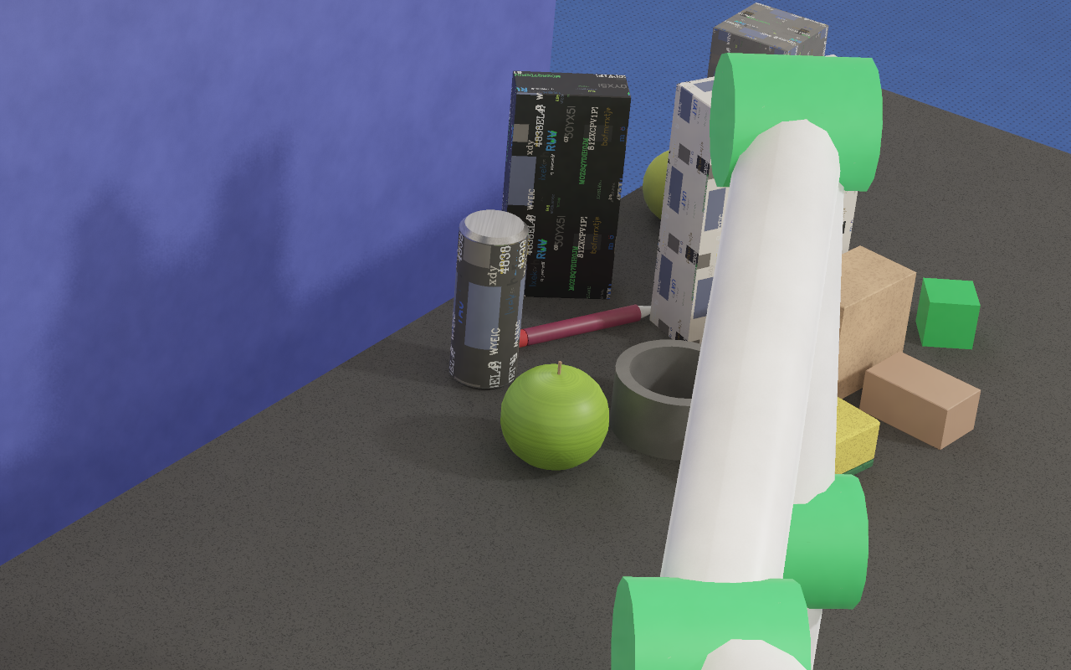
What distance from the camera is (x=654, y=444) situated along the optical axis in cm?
191.9

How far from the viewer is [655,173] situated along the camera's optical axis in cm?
222.5

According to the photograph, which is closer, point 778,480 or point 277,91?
point 778,480

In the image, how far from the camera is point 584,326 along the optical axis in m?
2.067

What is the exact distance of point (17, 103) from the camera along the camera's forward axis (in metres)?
2.114

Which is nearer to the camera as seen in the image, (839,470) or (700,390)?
(700,390)

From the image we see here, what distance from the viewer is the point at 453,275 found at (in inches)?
109.60

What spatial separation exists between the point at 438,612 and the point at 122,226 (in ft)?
2.258

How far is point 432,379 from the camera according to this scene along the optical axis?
1995 millimetres

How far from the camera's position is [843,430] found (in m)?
1.901

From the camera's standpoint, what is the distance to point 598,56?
4169mm

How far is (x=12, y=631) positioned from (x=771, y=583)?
606mm

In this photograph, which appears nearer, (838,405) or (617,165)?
(838,405)

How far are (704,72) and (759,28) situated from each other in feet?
6.715

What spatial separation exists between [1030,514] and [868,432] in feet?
0.435

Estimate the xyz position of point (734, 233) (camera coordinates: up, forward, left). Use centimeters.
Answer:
(5.8, 145.4, -11.3)

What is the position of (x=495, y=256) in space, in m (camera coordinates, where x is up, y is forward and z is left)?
(0.059, 1.924, 0.030)
